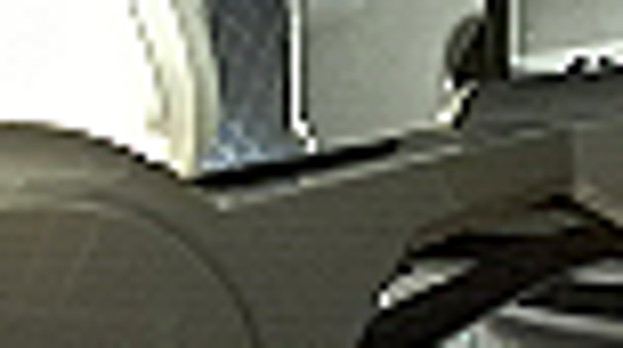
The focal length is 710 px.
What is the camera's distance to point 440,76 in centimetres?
57.6

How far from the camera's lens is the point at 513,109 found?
42.4 cm

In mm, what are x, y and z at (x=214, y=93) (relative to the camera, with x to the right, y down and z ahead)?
(-96, -83, 741)

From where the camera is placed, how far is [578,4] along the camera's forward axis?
50.7cm

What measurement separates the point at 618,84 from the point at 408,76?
242 mm

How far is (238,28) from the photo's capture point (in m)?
1.204

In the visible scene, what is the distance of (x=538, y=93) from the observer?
1.377 feet

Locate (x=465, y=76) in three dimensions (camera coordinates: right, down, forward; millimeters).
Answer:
(120, -75, 537)

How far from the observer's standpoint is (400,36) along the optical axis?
0.610 m

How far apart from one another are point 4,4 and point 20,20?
0.113 ft

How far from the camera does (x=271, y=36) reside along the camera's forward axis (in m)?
1.148

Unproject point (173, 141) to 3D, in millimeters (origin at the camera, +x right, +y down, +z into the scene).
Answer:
(-125, -31, 688)

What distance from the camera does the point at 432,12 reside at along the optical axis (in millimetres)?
583

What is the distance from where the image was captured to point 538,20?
534 millimetres
